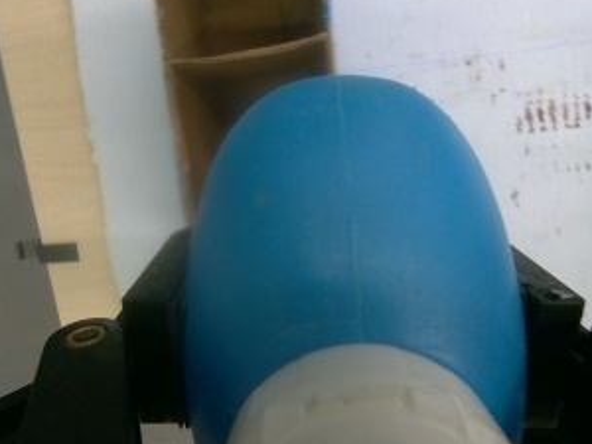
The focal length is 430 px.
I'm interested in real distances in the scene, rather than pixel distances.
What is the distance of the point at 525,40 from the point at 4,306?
1342 millimetres

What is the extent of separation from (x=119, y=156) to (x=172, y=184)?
61 mm

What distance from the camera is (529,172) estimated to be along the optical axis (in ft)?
1.39

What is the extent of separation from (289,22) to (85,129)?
0.760ft

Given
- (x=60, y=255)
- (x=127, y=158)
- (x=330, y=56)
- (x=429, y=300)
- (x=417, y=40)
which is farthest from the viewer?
(x=60, y=255)

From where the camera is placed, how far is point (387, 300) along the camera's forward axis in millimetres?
64

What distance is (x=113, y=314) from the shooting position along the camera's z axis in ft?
1.56

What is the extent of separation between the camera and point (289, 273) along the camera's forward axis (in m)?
0.07

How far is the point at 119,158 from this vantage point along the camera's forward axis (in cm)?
43.2

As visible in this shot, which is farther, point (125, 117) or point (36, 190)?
point (36, 190)

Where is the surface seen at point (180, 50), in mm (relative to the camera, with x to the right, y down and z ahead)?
(-78, -116, 287)

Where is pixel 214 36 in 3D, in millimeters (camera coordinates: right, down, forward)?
(-77, -175, 401)

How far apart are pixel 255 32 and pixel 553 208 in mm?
340

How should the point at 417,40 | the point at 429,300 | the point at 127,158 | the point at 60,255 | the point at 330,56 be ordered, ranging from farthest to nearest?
the point at 60,255
the point at 127,158
the point at 417,40
the point at 330,56
the point at 429,300

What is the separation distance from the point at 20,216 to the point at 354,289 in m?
1.29

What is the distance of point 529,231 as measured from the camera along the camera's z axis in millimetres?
436

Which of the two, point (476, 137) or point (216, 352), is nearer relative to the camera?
point (216, 352)

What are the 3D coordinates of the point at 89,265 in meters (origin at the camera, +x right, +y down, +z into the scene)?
(-0.228, 0.048, 0.467)

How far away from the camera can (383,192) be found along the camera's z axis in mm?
72

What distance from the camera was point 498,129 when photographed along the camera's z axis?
0.42 metres

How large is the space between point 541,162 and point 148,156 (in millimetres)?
390

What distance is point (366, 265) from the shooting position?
0.07m
